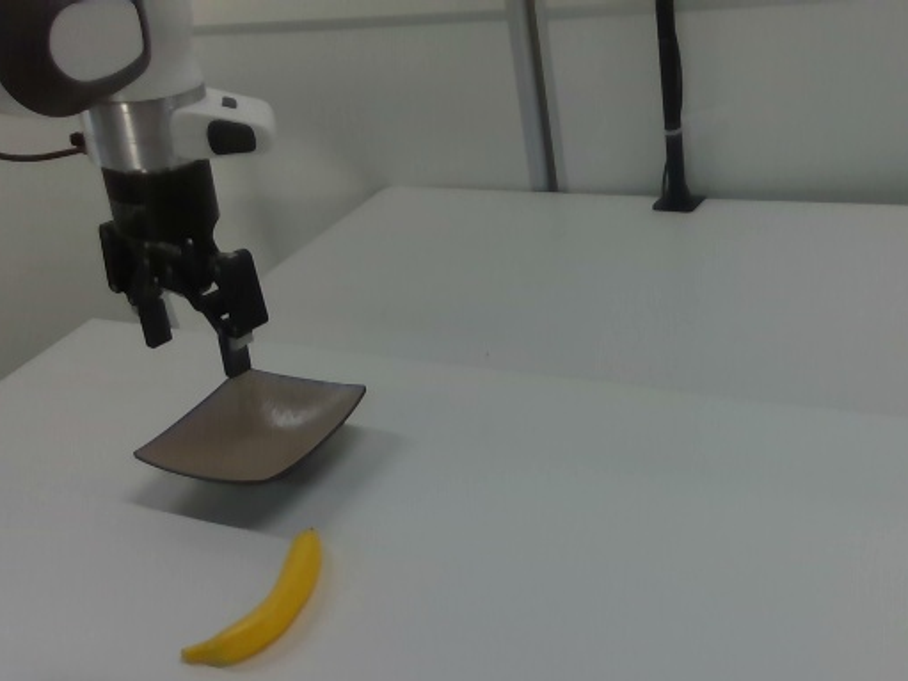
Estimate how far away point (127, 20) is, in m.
0.664
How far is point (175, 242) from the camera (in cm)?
79.6
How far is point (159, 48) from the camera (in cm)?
71.2
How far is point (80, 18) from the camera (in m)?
0.634
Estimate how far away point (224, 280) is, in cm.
78.2
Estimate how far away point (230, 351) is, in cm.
83.0
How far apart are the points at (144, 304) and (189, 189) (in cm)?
13.7
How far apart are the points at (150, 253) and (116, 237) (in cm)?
4.4
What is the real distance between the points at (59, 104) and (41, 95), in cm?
1.3
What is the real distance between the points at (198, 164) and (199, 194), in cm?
2.5
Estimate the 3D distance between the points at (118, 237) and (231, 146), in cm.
14.8
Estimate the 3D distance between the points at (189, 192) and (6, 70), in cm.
16.7
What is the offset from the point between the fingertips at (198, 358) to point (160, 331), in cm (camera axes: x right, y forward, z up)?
-3.5, 1.5, 2.3
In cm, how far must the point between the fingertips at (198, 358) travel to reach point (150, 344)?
4.5
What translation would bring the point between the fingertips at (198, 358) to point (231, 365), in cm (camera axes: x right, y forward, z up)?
3.7, -3.5, -0.8
